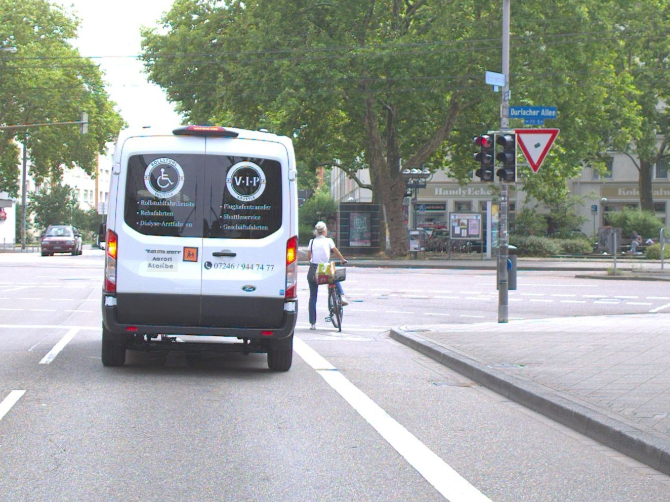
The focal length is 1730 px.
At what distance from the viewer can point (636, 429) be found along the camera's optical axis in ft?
41.6

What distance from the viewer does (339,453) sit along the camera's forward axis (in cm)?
1176

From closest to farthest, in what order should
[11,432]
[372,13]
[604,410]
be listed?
[11,432] < [604,410] < [372,13]

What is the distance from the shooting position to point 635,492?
10.4 meters

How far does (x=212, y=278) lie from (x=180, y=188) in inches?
37.3

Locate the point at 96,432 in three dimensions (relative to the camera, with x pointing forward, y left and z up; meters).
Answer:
(12.59, 1.74, -1.32)

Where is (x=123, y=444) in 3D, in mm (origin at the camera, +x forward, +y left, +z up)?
(12001, 1467, -1331)

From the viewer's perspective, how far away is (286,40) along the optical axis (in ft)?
228

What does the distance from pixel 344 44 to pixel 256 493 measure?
6137cm

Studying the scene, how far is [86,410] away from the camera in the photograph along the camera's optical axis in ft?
46.1

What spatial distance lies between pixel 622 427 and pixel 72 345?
10220 mm

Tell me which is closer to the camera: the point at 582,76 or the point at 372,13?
the point at 582,76

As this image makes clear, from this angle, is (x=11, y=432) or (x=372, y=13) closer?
(x=11, y=432)

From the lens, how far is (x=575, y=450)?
12.4 metres

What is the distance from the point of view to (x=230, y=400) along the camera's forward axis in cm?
1532

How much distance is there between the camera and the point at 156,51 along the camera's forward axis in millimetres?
73948

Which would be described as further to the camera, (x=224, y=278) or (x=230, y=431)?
(x=224, y=278)

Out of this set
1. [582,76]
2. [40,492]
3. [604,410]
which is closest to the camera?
[40,492]

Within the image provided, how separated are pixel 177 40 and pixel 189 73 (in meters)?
1.92

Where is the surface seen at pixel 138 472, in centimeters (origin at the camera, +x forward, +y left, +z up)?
(1063, 121, -135)

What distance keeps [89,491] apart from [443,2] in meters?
69.5

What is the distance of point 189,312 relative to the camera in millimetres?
17323

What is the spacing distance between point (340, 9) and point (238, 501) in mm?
69826
